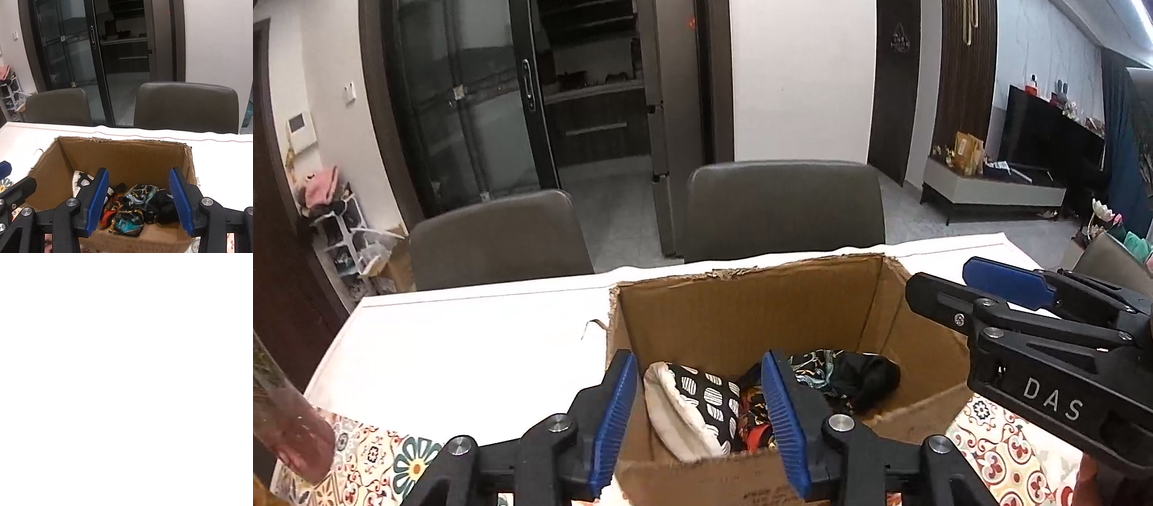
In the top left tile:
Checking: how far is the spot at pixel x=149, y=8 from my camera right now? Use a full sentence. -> The photo places the spot at pixel x=149, y=8 at a depth of 1.10 m.
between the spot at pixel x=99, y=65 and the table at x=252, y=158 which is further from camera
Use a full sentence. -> Between the spot at pixel x=99, y=65 and the table at x=252, y=158, the greater distance from the camera belongs to the spot at pixel x=99, y=65.
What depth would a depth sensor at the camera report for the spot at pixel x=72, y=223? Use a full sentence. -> The spot at pixel x=72, y=223 is at a depth of 0.06 m.
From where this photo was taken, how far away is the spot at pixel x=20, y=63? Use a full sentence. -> The distance from the camera to the spot at pixel x=20, y=63 is 1.45 m.
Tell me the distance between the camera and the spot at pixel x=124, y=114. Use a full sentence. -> As far as I can tell, the spot at pixel x=124, y=114 is 2.06 m from the camera.
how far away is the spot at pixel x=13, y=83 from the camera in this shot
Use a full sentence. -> Seen from the camera, the spot at pixel x=13, y=83 lies at a depth of 1.52 m.
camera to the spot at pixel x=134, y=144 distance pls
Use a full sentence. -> Looking through the camera, the spot at pixel x=134, y=144 is about 0.24 m away.
